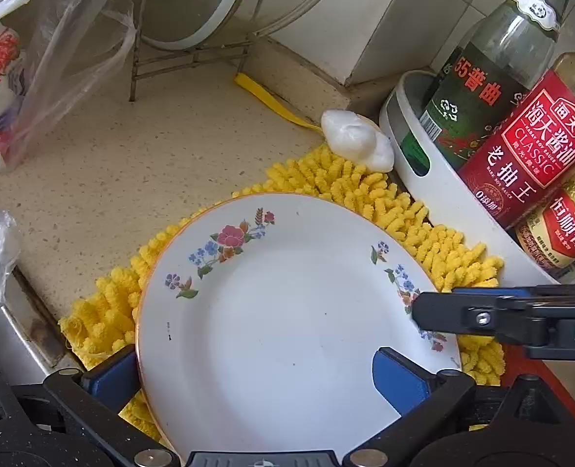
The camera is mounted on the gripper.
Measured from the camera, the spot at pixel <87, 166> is 0.21m away.
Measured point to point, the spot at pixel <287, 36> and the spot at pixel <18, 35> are 0.23m apart.
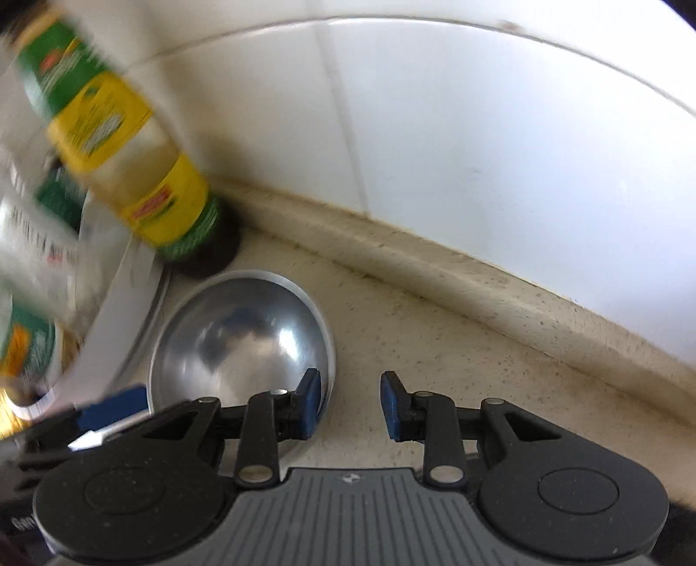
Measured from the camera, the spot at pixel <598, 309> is 0.14m away.
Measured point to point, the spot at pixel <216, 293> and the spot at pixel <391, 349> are 0.11m apart.
